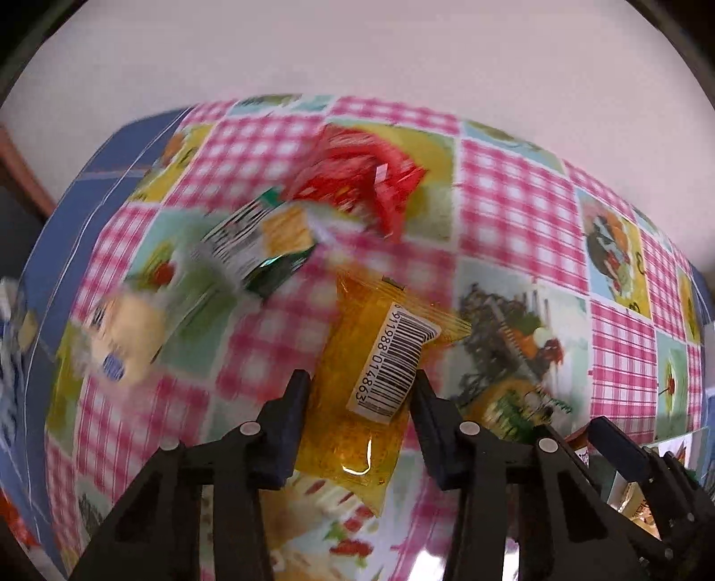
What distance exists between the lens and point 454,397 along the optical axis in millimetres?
141

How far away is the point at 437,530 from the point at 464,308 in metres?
0.137

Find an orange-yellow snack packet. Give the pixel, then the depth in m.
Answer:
(357,380), 0.099 m

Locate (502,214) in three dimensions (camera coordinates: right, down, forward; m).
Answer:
(0.115, -0.073, 0.184)

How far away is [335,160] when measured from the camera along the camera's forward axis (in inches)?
5.57

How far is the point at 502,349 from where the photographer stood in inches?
5.95

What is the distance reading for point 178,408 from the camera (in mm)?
135

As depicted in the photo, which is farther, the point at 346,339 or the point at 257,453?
the point at 346,339

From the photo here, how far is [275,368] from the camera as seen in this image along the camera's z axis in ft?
0.483

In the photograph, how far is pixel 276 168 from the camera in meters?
0.201

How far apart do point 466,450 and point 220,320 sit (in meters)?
0.150

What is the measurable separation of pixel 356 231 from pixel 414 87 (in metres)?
0.182

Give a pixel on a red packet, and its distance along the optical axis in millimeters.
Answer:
(357, 178), 144 millimeters

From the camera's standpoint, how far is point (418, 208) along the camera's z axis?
0.185 meters

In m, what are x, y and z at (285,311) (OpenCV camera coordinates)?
(-0.042, 0.002, 0.160)

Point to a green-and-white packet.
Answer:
(259, 241)

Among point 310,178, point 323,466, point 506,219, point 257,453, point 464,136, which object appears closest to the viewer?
point 257,453

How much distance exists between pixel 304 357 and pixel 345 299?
4.9 centimetres

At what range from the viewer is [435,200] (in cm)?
18.7

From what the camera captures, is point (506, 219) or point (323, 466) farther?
point (506, 219)

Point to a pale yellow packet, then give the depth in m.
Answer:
[120,330], 0.100 m
